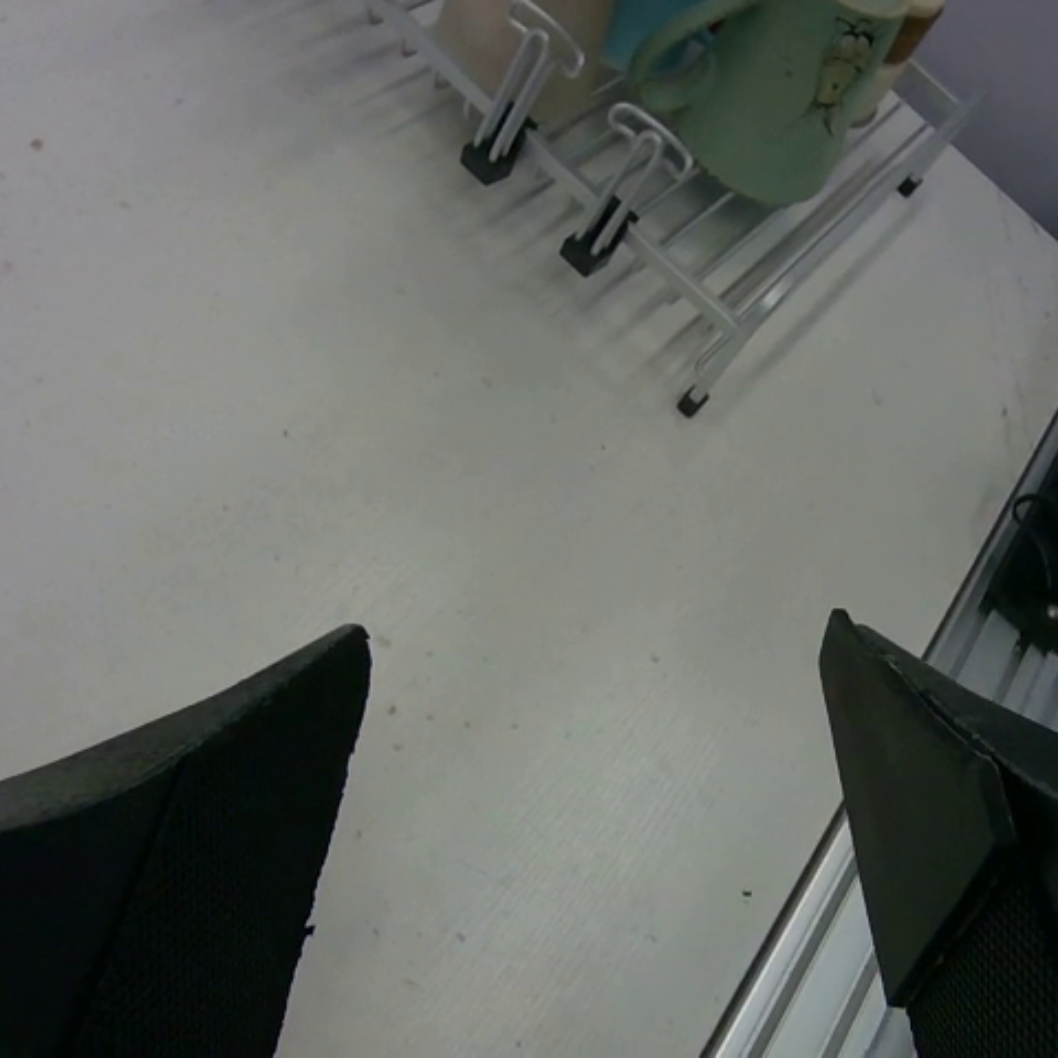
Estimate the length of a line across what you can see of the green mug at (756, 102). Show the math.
Real size ≈ 12.1 cm
Edge pixels: (644, 102), (867, 102)
Size in pixels = 867 − 644 = 223 px
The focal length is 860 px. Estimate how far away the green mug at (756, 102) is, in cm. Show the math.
Distance from the camera = focal length × real size ÷ size in pixels = 860 × 12.1 ÷ 223 = 46.7 cm
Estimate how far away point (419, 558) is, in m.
0.389
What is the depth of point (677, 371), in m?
0.489
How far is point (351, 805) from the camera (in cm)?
34.0
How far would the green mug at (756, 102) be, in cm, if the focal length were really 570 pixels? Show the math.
Distance from the camera = focal length × real size ÷ size in pixels = 570 × 12.1 ÷ 223 = 30.9 cm
